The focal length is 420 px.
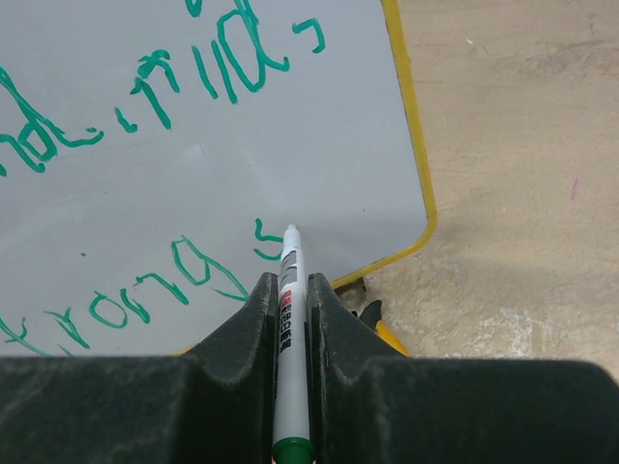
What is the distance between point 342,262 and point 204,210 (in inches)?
3.22

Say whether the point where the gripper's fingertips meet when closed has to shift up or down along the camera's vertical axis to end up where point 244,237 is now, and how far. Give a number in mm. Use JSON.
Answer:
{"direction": "up", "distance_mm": 26}

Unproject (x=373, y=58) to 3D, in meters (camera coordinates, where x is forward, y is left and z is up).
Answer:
(0.159, -0.024, 0.065)

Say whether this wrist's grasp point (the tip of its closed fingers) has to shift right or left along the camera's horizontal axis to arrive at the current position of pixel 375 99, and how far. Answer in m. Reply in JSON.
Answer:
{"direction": "right", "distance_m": 0.032}

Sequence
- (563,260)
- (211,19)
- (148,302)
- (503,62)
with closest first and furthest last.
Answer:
(211,19), (148,302), (563,260), (503,62)

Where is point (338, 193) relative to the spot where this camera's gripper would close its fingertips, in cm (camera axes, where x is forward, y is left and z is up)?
(5.1, -1.9, 4.6)

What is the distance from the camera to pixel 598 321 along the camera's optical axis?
0.225m

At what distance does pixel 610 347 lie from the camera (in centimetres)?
21.7

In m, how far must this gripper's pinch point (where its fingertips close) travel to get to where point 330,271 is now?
0.087

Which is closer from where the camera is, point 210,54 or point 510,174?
point 210,54

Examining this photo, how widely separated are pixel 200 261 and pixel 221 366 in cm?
13.0

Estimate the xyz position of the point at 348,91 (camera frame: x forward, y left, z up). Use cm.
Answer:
(16.6, -1.5, 5.5)

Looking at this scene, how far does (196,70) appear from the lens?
14.9 cm

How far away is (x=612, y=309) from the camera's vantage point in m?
0.226

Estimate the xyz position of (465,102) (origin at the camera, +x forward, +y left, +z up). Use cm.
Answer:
(32.1, -11.8, 9.8)

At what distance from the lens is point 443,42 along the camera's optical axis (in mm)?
360

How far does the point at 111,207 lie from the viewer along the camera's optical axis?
17.7 centimetres

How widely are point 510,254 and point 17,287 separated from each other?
0.873 feet

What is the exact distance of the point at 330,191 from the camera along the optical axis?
19.7 centimetres

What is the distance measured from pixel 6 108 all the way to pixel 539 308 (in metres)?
0.266

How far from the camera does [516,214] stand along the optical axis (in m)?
0.266

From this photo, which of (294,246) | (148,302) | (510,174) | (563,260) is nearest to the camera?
(294,246)

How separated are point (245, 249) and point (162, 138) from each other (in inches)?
2.72

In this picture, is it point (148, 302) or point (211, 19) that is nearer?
point (211, 19)

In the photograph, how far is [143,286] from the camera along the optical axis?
8.25 inches

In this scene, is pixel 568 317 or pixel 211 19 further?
pixel 568 317

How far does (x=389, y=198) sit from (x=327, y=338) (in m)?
0.124
